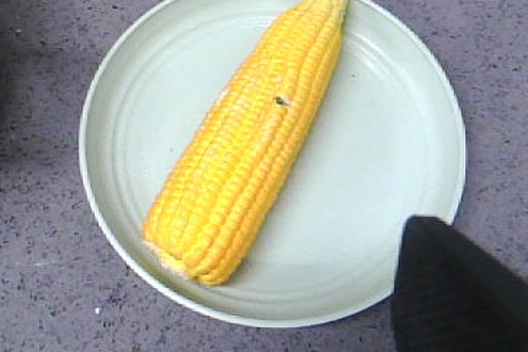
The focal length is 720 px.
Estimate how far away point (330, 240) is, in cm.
35.9
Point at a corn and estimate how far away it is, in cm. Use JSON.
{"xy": [205, 217], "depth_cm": 32.7}
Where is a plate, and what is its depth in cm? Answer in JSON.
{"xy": [383, 153], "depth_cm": 37.8}
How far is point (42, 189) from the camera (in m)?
0.39
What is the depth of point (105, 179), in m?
0.37
